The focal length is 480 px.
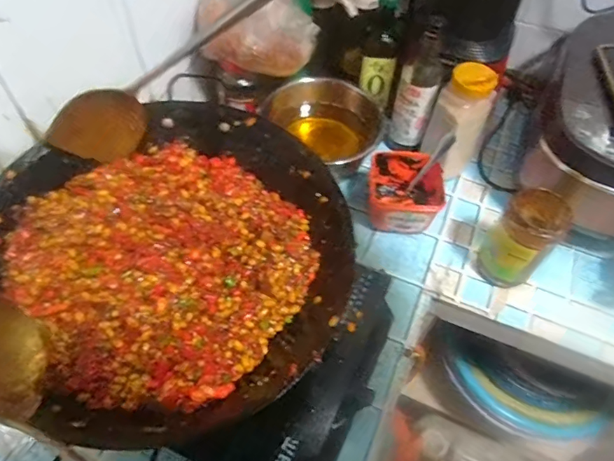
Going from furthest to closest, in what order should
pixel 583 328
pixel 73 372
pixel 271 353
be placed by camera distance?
pixel 583 328 > pixel 271 353 > pixel 73 372

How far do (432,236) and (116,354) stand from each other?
1.691 ft

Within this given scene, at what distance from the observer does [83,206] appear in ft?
1.725

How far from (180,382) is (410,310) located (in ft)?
1.215

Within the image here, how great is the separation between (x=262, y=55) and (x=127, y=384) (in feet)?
1.693

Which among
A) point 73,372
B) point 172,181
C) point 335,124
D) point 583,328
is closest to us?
point 73,372

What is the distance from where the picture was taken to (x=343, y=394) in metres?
0.574

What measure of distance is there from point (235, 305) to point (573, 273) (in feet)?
1.769

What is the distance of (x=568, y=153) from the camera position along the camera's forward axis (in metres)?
0.649

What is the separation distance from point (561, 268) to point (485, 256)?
0.397ft

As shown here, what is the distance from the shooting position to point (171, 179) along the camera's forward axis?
0.563 m

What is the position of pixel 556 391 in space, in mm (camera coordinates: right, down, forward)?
(461, 298, 879)

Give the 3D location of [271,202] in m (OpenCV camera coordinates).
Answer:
(-0.042, -0.033, 0.570)

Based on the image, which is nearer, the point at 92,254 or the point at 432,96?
the point at 92,254

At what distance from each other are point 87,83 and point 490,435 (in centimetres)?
102.6

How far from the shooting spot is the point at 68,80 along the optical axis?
554 mm

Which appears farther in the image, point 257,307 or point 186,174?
point 186,174

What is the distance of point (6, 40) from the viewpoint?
47.3 centimetres

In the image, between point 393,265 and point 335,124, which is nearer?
point 393,265

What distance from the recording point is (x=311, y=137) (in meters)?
0.855

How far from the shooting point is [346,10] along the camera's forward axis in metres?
0.854

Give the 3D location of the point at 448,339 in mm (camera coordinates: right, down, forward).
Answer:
(281, 217, 946)

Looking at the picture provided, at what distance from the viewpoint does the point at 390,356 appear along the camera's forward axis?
65.9 centimetres
